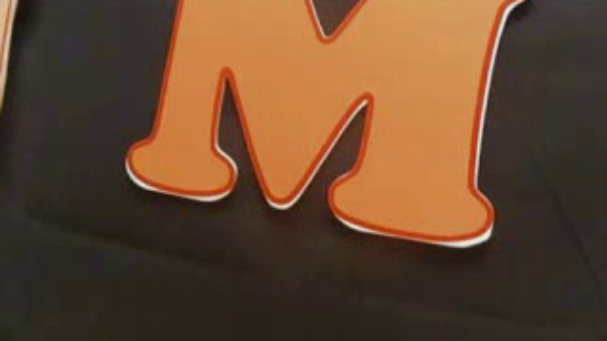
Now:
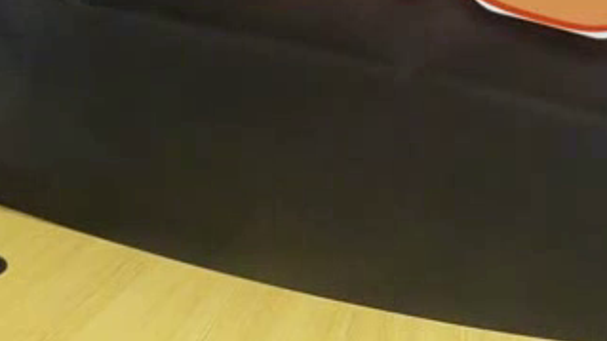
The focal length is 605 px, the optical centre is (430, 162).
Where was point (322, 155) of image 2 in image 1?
out of view
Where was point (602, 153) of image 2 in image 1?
out of view
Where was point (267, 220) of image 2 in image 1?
out of view
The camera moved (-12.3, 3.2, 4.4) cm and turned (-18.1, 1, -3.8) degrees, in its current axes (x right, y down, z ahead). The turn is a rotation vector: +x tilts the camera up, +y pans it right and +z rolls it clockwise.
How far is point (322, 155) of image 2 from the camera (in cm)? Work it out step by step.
Match in image 1: out of view, so can't triangulate
Depth ≈ 55.0 cm
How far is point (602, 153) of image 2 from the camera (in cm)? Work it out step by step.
Match in image 1: out of view, so can't triangulate
Depth ≈ 53.4 cm
